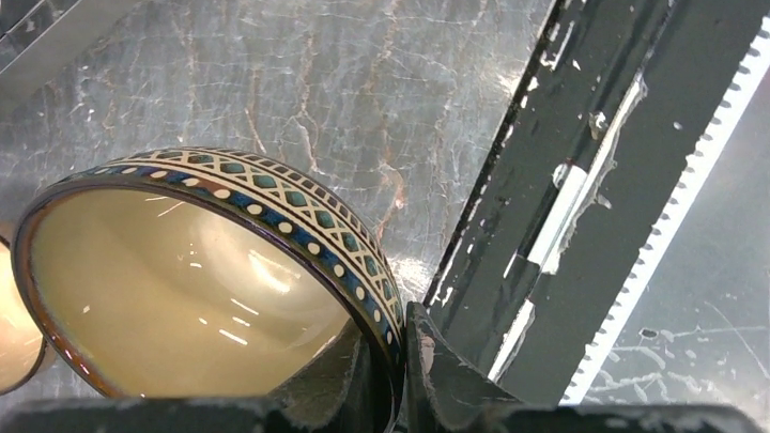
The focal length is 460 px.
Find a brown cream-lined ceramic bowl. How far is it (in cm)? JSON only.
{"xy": [201, 266], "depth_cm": 16.7}
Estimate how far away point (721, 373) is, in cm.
31.0
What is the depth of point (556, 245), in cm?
31.1
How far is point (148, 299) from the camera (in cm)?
16.3
